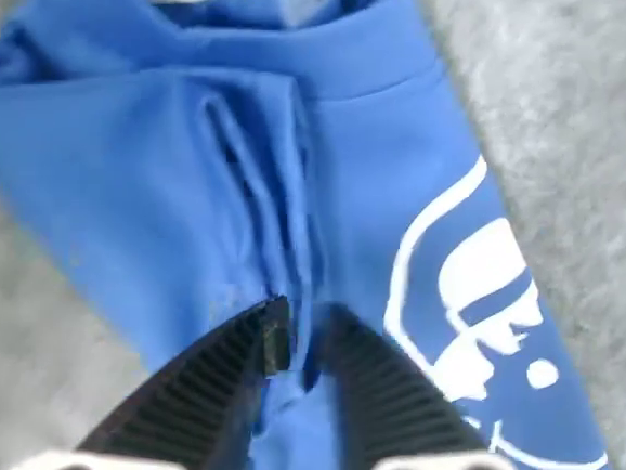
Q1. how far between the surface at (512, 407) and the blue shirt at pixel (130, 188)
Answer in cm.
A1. around 15.6 centimeters

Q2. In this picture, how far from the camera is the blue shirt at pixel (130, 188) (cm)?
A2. around 14.9 centimeters

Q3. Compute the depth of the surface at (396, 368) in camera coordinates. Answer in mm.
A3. around 102 millimeters

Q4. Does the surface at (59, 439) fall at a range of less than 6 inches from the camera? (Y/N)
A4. N

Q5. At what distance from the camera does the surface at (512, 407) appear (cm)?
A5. around 18.6 centimeters

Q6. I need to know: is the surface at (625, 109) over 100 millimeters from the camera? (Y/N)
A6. Y

